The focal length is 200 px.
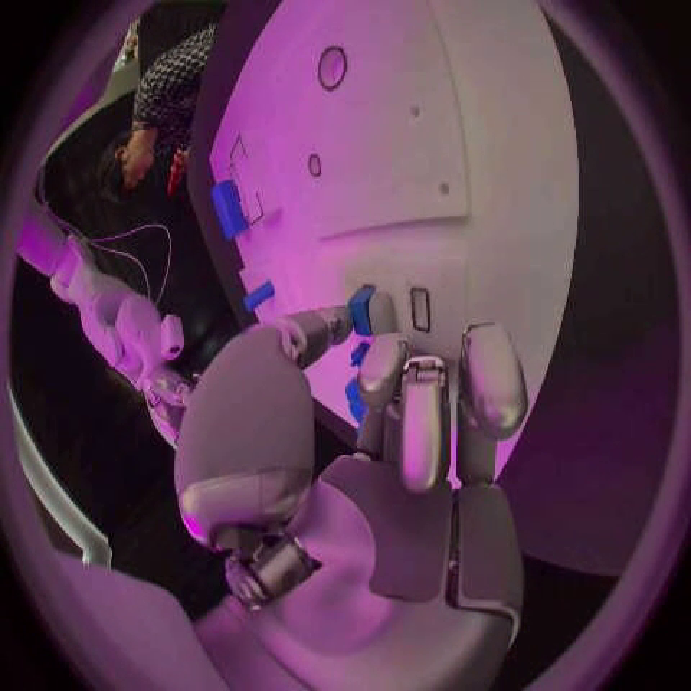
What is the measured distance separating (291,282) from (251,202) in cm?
7.8

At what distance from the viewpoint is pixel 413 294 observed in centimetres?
11.0

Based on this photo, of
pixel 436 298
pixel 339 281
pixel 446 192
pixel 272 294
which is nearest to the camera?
pixel 446 192

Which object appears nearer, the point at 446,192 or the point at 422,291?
the point at 446,192

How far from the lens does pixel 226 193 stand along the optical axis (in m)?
0.183

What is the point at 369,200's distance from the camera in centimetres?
9.8

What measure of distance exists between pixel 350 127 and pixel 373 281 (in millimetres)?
77

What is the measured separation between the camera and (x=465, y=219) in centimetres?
7.5

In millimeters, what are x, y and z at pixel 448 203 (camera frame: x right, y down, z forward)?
(45, -51, 73)

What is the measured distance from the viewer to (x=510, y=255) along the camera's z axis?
0.068 metres

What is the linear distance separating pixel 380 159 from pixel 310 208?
0.217 feet

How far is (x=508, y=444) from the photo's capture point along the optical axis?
114mm

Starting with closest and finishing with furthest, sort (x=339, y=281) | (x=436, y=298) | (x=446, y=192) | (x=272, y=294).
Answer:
(x=446, y=192) → (x=436, y=298) → (x=339, y=281) → (x=272, y=294)

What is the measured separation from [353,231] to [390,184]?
0.040 m

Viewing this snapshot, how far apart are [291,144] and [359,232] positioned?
0.076 meters

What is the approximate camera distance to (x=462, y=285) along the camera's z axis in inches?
3.47

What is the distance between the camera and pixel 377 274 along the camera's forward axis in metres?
0.121

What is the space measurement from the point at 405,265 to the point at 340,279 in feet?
0.187

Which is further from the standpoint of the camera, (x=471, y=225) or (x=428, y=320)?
(x=428, y=320)

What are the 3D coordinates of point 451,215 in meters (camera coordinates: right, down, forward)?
(0.047, -0.048, 0.075)

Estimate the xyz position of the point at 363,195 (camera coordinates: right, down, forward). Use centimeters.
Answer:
(0.9, -6.8, 9.9)

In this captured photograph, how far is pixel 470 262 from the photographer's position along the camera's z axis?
84 millimetres
